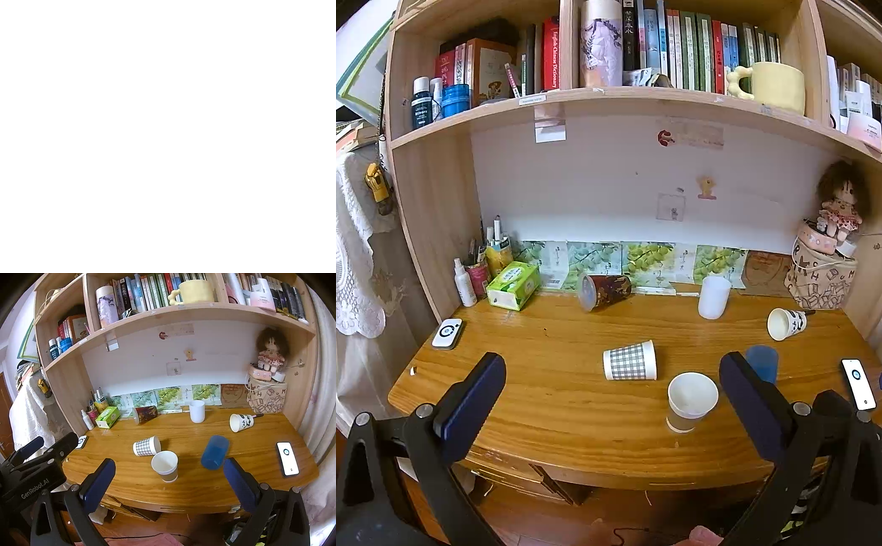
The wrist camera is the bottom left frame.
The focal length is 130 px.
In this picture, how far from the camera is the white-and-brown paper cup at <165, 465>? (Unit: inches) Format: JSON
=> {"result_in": 13.8}
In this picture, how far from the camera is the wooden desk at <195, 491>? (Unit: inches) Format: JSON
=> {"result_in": 12.9}
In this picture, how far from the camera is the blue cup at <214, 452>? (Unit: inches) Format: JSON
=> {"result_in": 14.4}
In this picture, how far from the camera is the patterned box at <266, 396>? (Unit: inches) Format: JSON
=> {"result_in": 18.9}
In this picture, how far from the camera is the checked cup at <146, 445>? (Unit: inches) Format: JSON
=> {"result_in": 16.9}
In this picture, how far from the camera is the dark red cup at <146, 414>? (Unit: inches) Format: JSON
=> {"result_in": 24.2}
